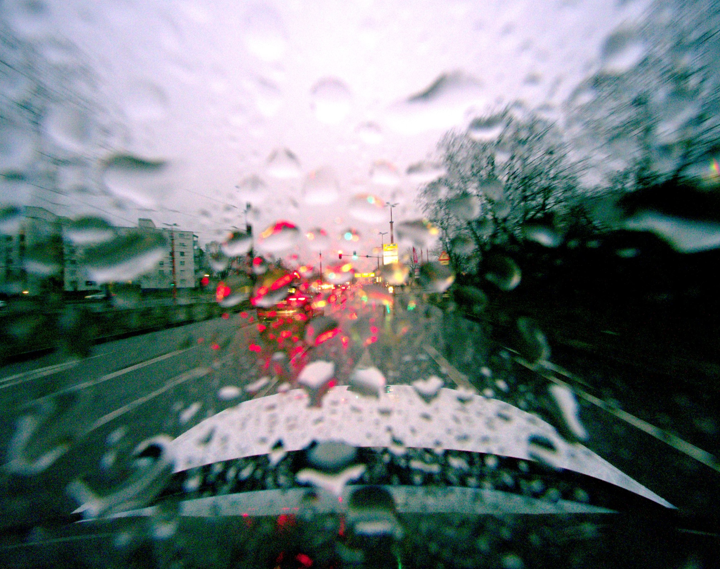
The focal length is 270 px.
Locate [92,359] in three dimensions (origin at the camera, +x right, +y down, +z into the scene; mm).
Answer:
(-5960, 1651, 5895)

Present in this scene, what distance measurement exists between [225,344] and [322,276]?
65540mm

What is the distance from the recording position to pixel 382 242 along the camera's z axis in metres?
38.1

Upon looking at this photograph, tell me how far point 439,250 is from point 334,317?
35.1ft

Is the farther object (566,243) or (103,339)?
(566,243)

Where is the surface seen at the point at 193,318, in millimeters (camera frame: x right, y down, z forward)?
(-7505, 1542, 11811)

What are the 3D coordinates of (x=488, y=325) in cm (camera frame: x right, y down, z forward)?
(446, 151, 971)

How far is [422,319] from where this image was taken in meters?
37.4

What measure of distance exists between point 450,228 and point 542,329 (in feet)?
41.5

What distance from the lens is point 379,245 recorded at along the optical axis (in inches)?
1499

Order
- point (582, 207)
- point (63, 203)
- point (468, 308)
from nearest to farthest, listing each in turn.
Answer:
point (63, 203) < point (468, 308) < point (582, 207)

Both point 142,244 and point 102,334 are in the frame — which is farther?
point 142,244

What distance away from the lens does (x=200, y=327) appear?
32.7 ft

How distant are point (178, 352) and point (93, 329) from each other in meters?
5.58

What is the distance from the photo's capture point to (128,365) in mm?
5495

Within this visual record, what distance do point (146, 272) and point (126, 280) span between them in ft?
21.6

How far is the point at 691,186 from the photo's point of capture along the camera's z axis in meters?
10.3

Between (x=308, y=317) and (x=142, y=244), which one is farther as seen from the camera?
(x=142, y=244)

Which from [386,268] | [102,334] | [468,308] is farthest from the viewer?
[386,268]

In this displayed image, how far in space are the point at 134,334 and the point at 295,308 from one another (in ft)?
17.1

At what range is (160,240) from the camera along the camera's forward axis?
79586mm

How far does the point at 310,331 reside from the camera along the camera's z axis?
8742 mm

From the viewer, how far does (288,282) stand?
8.86 metres
